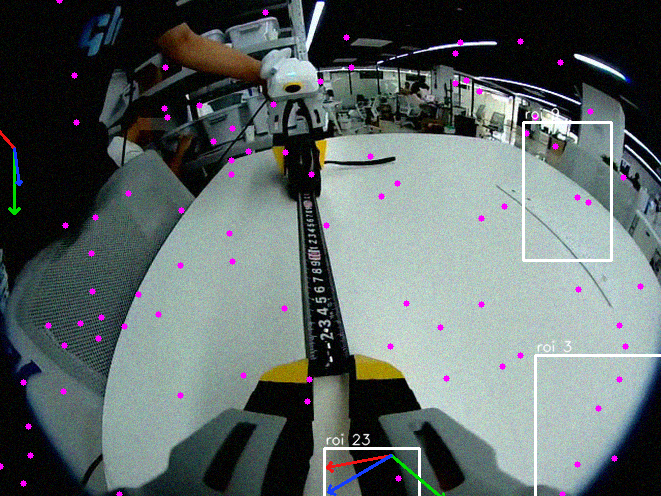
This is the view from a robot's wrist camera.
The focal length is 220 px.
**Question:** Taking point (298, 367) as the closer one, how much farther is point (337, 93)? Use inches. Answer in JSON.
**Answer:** {"answer_in": 178}

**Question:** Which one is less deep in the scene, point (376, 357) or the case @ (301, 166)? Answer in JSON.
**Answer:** {"answer": "point (376, 357)"}

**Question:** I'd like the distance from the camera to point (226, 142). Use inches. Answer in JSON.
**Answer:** {"answer_in": 44}

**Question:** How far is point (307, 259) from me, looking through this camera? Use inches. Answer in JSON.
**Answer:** {"answer_in": 7}

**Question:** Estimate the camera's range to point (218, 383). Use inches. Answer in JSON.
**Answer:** {"answer_in": 5}

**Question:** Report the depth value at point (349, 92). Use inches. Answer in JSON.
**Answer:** {"answer_in": 181}

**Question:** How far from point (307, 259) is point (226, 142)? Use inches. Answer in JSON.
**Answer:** {"answer_in": 53}

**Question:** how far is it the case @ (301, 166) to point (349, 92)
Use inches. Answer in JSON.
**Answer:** {"answer_in": 237}

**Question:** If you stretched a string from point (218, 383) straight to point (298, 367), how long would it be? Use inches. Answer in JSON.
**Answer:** {"answer_in": 3}

